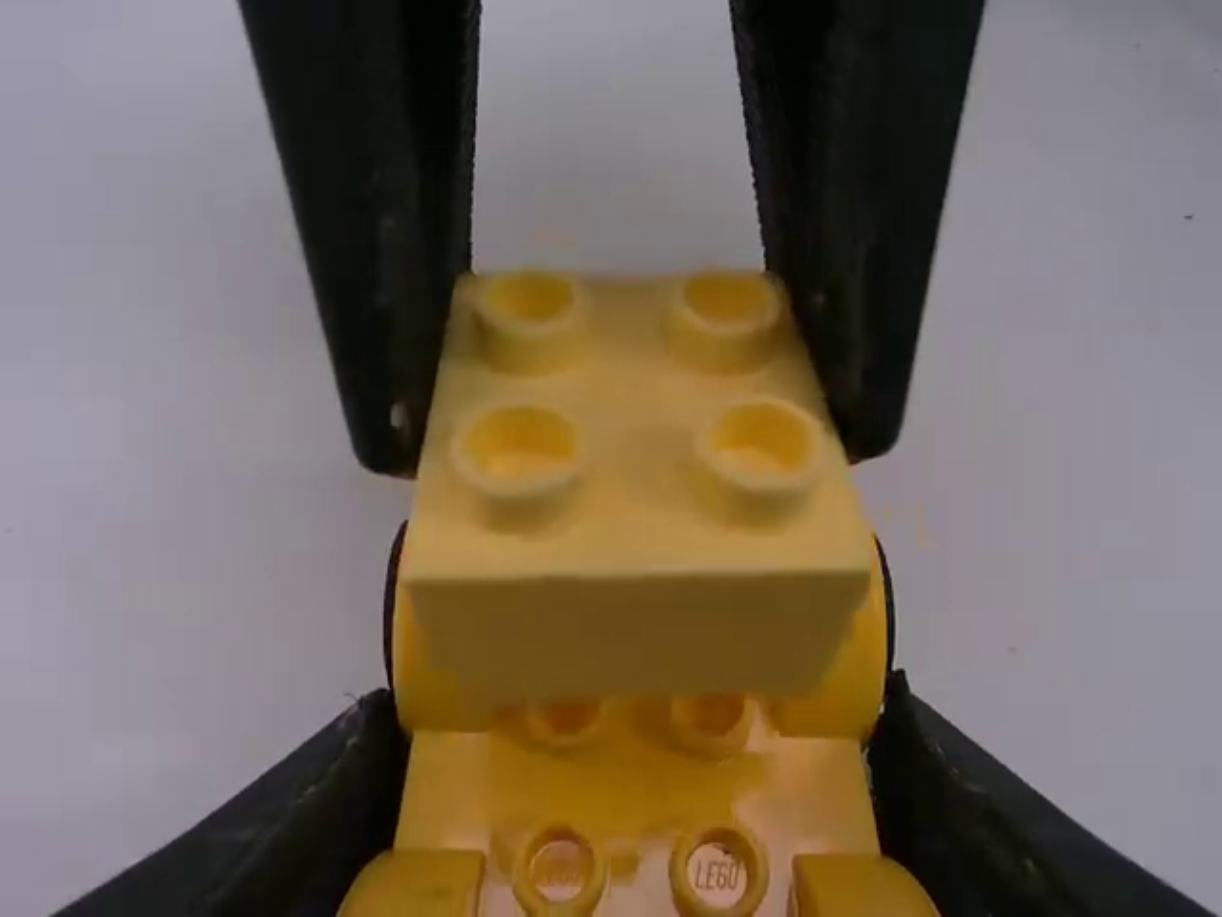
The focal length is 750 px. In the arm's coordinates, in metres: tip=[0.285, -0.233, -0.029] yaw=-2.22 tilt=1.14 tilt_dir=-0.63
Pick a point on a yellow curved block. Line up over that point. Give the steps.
Yellow curved block: at (833, 887)
Going straight down, the gripper lands at: (631, 736)
Offset right in the image ≈ 0.020 m
Offset up in the image ≈ -0.019 m
Image right, in the arm's axes = (cos(yaw), sin(yaw)) = (cos(-2.22), sin(-2.22)) = (-0.605, -0.797)
Image up, in the arm's axes = (-sin(yaw), cos(yaw)) = (0.797, -0.605)
Move = offset right * image right + offset up * image up = 0.020 * (-0.605, -0.797) + (-0.019) * (0.797, -0.605) = (-0.027, -0.004) m
New position = tip + move = (0.285, -0.233) + (-0.027, -0.004) = (0.258, -0.237) m
Distance to move = sqrt((-0.027)^2 + (-0.004)^2) = 0.027 m
Lined up before moving (within 0.02 m)? 0.027 >= 0.02, so no
